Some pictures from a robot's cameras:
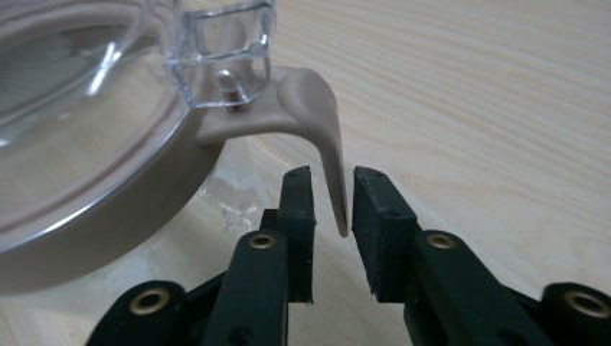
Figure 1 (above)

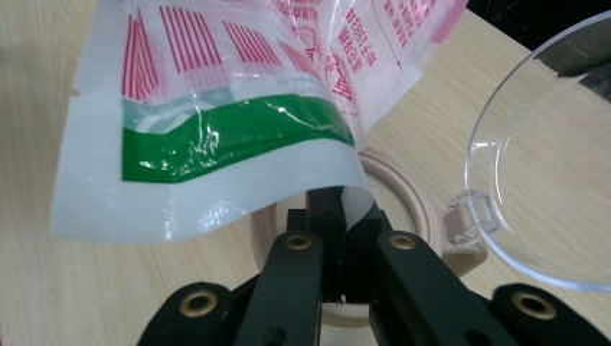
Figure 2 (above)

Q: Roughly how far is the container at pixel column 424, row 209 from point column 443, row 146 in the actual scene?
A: ~181 mm
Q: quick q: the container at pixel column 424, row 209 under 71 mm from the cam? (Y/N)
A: N
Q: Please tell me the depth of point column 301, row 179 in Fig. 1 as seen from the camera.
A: ~95 mm
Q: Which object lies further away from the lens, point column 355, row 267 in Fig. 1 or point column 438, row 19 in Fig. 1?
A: point column 438, row 19 in Fig. 1
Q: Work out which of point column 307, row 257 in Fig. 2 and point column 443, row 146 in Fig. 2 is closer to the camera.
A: point column 307, row 257 in Fig. 2
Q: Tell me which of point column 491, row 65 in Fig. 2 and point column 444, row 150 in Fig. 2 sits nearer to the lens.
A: point column 444, row 150 in Fig. 2
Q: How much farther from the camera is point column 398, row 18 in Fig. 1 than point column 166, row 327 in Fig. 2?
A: 177 mm
